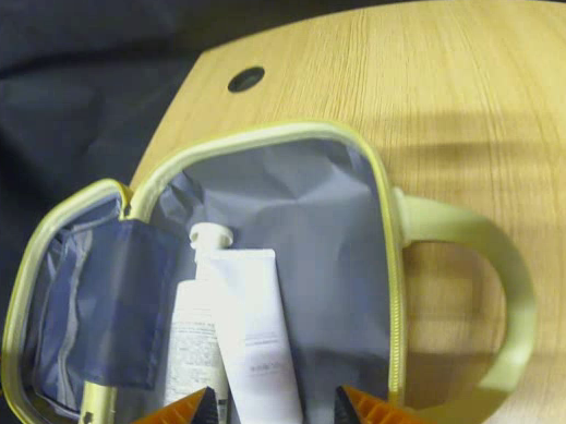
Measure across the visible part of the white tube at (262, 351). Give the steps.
True size ~ 4.4 cm
Edge pixels: (224, 358), (290, 347)
Size in pixels = sqrt((290 - 224)**2 + (358 - 347)**2) = 67 px
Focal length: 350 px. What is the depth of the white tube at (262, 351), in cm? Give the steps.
Depth = focal length * true size / size in pixels = 350 * 4.4 / 67 = 23.0 cm
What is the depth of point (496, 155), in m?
0.224
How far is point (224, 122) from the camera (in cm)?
41.0
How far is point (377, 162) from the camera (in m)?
0.195
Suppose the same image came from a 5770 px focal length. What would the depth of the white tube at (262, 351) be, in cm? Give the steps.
Depth = focal length * true size / size in pixels = 5770 * 4.4 / 67 = 378.9 cm
